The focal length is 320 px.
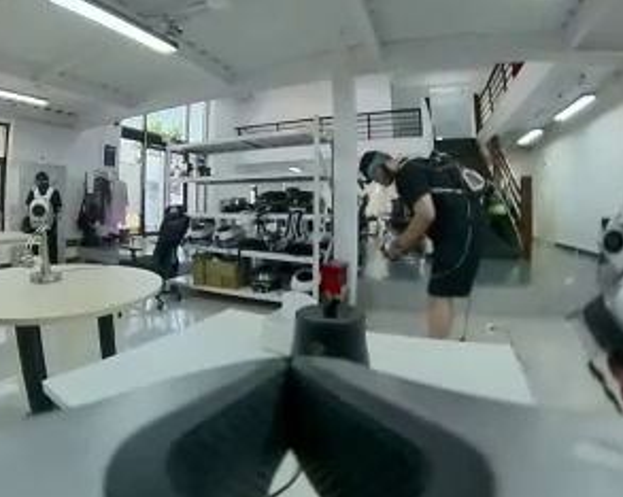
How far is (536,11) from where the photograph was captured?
2206mm

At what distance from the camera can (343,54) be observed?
320.6 centimetres

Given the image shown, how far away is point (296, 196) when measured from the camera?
3181 mm

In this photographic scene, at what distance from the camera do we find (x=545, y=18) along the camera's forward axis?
7.483 feet

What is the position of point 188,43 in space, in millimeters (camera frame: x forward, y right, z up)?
(2845, -1309, 2193)

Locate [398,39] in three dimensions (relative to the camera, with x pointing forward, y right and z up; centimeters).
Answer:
(293.6, 97.7, 219.2)

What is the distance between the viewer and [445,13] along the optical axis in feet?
7.962

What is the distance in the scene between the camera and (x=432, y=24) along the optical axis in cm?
263.2

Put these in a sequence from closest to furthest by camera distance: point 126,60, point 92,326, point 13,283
point 13,283
point 92,326
point 126,60

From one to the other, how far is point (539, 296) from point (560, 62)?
8.499 ft

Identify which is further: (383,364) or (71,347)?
(71,347)

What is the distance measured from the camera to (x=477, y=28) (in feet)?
8.636

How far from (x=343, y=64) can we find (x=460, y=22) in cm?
132.4

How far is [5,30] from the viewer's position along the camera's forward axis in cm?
185.5

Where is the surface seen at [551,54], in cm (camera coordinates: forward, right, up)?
(254.3, 253.6, 188.7)

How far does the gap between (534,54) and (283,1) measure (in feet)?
8.501

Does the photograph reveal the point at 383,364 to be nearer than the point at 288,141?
Yes

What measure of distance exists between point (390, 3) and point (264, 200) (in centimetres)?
223.7

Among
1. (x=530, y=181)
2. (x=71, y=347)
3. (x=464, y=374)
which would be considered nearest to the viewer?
(x=464, y=374)

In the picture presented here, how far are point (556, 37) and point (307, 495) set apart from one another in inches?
161.60

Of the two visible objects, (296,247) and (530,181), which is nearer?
(296,247)

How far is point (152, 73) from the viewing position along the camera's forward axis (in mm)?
3458

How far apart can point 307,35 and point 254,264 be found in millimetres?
2611
